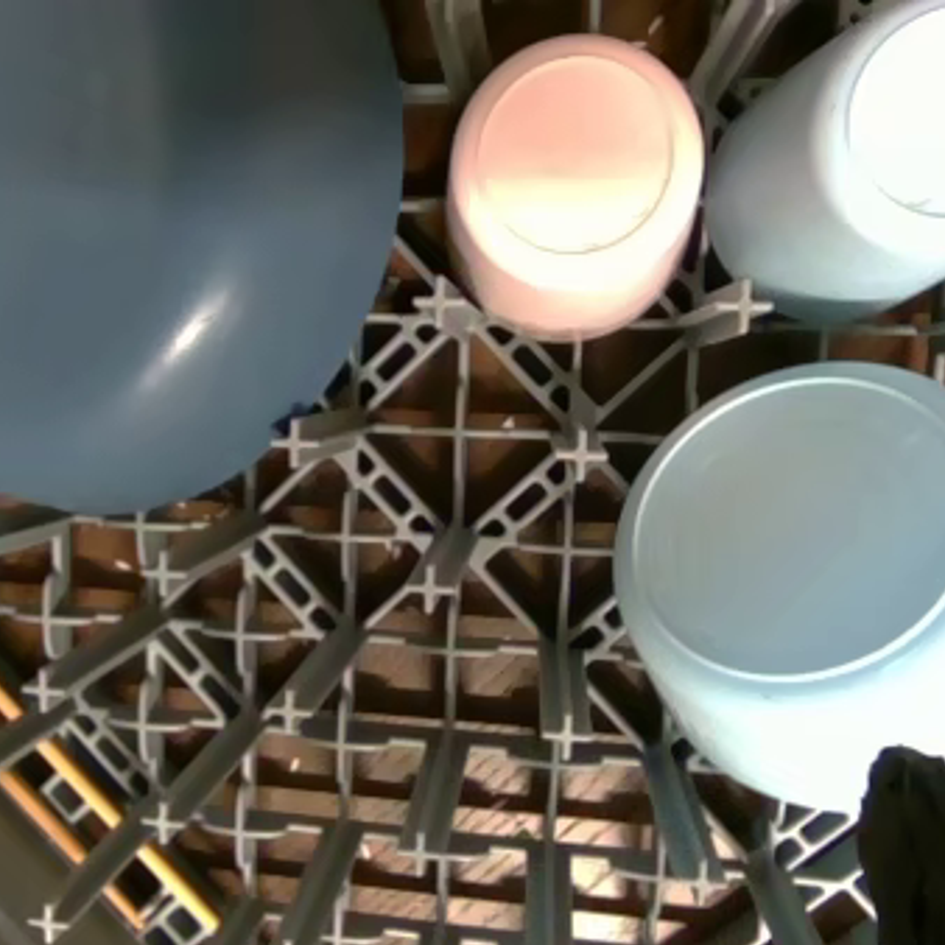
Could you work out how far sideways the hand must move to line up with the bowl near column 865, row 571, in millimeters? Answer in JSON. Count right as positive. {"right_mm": 105}
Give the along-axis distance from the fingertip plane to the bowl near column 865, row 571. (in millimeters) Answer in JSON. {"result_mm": 107}
